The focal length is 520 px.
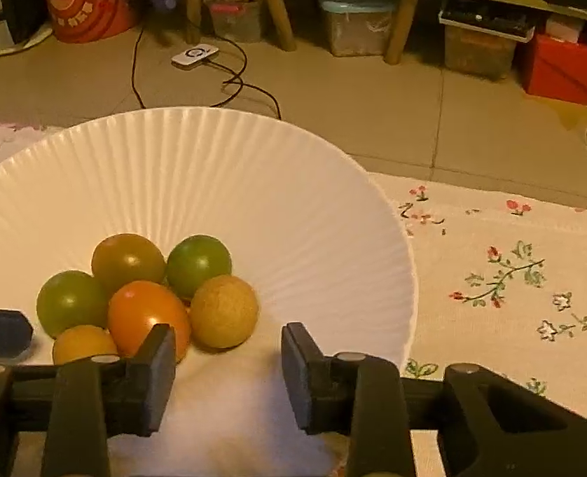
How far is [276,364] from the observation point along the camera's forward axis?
184mm

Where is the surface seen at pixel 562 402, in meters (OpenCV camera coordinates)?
(0.108, 0.065, 0.181)

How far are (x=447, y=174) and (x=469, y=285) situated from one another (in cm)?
59.1

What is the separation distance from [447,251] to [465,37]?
83.4 centimetres

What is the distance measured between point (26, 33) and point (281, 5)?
2.251 ft

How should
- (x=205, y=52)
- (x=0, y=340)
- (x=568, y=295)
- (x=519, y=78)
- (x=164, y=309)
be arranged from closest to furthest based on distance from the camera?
(x=0, y=340) → (x=164, y=309) → (x=568, y=295) → (x=519, y=78) → (x=205, y=52)

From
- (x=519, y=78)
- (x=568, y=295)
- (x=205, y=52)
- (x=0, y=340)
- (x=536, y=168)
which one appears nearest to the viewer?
(x=0, y=340)

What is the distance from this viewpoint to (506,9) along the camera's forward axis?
86.5cm

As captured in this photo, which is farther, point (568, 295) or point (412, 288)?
point (568, 295)

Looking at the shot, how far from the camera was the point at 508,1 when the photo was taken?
821 millimetres

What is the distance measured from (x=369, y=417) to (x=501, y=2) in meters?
0.994

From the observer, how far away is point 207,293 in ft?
0.626

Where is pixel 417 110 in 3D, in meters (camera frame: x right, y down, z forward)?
(0.227, -0.226, 0.900)

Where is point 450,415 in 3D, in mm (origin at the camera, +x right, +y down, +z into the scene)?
(29, 31, 87)

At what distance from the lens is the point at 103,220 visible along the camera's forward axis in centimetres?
23.8

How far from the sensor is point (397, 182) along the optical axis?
0.274m

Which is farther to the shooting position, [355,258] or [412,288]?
[355,258]

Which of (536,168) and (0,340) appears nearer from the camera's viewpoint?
(0,340)

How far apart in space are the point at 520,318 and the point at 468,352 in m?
0.031

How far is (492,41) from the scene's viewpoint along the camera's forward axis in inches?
35.84

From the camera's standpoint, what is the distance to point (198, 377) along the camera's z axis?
7.53 inches

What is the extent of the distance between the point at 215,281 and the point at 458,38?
0.913m

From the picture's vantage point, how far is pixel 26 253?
219 mm
